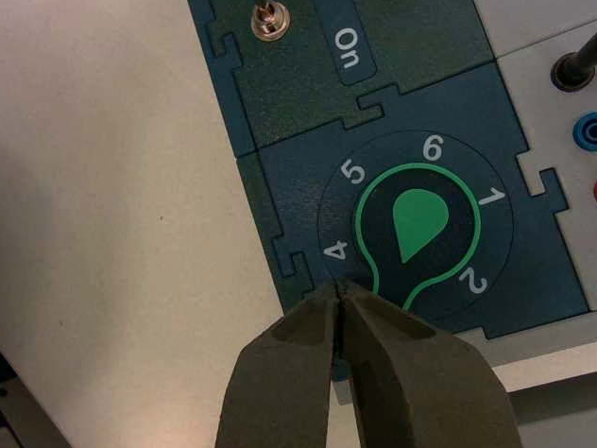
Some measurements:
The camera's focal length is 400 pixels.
The depth of point <529, 322> is 142 mm.
In terms of distance to the camera, between point <428, 421> and the knob located at <419, 226> the larger belongs to the knob located at <419, 226>.
The range from the camera to point <240, 163> is 169 mm.
In this photo, of point <48, 236> and the metal toggle switch located at <269, 18>, the one closer to the camera is the metal toggle switch located at <269, 18>.
The camera sees point <131, 364> at a depth of 277 mm.
Between point <285, 343> and point <513, 273>, the one lying at greater depth is point <513, 273>.
As the crow flies, the knob located at <419, 226> to point <240, 163> is 79 mm.
